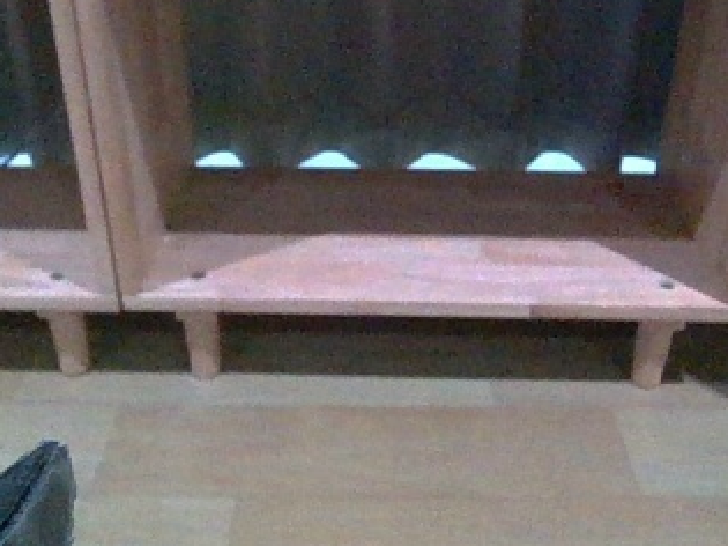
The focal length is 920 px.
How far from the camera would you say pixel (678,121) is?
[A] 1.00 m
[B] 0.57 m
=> [A]
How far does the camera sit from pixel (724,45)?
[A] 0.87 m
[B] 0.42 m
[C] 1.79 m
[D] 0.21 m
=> [A]
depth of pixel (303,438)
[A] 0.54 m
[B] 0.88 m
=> [B]
